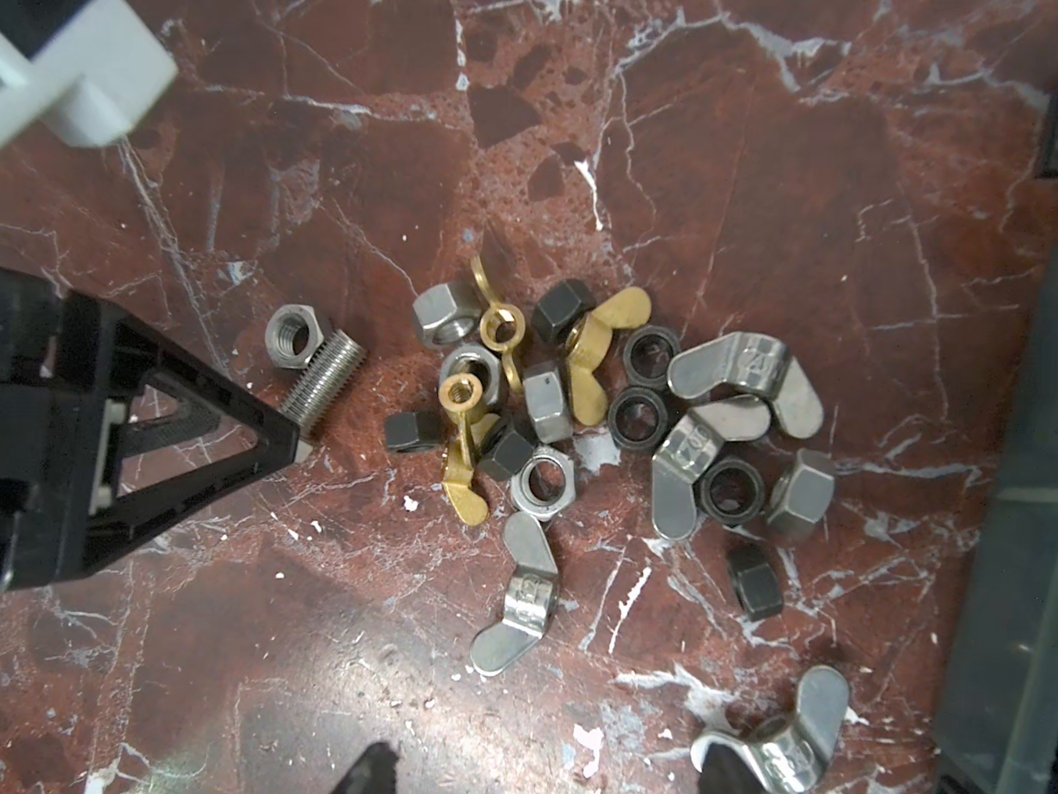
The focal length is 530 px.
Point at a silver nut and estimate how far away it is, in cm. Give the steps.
Location: (449, 307)
Edge pixels: (415, 327), (480, 299)
Size in pixels = √((480 − 415)² + (327 − 299)²) = 71 px
True size ≈ 2.5 cm
Depth = focal length × true size ÷ size in pixels = 530 × 2.5 ÷ 71 = 18.7 cm
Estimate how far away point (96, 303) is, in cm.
12.4
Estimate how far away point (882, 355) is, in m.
0.180
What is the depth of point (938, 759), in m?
0.167
